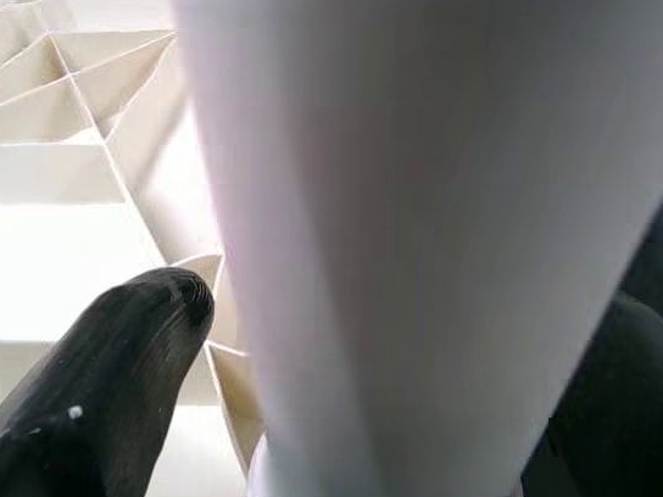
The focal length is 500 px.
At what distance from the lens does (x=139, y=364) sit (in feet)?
0.220

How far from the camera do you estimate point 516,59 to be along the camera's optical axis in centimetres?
3.6

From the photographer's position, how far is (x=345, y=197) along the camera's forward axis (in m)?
0.040

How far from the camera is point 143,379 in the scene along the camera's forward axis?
0.067m

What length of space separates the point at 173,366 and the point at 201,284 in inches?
0.82

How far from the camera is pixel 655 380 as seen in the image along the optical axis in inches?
2.54

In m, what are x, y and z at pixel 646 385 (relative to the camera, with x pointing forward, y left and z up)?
(0.065, -0.041, -0.018)

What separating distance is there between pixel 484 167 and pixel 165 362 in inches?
2.22

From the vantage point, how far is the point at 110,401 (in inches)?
2.38

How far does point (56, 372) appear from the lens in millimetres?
59

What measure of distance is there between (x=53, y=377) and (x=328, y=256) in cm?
3.9

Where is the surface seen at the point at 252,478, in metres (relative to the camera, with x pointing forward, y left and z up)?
(0.088, 0.014, -0.041)

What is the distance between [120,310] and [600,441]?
69 millimetres

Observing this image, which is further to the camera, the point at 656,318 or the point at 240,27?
the point at 656,318

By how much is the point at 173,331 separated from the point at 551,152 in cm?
5.9

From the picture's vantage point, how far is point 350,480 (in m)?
0.064

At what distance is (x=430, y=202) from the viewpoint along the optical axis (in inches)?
1.52

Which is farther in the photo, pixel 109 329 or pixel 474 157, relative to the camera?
pixel 109 329

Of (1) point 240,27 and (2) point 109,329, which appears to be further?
(2) point 109,329

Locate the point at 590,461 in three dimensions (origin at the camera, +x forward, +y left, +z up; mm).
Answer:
(67, -34, -28)
